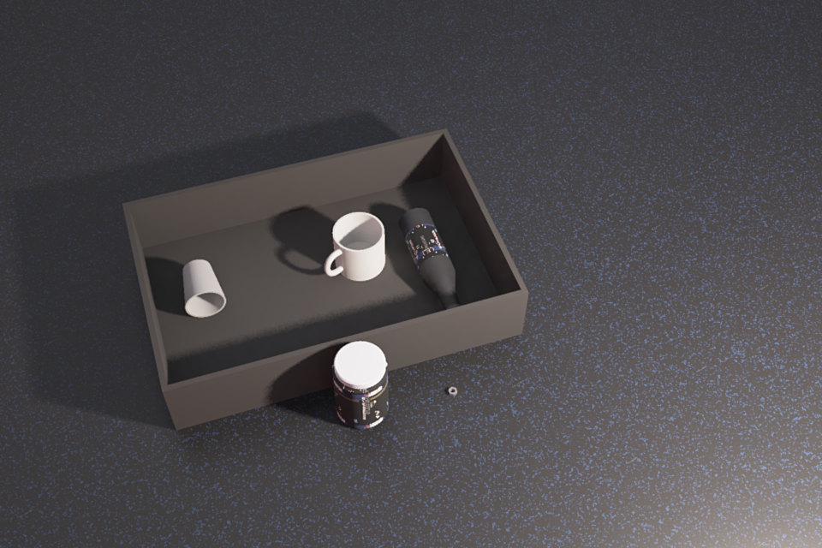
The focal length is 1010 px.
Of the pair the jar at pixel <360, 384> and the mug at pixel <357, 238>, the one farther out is the mug.
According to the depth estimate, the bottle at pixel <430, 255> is 5.8 feet from the camera.
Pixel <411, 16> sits 7.4 feet from the camera.
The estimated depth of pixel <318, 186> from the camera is 6.1 feet.
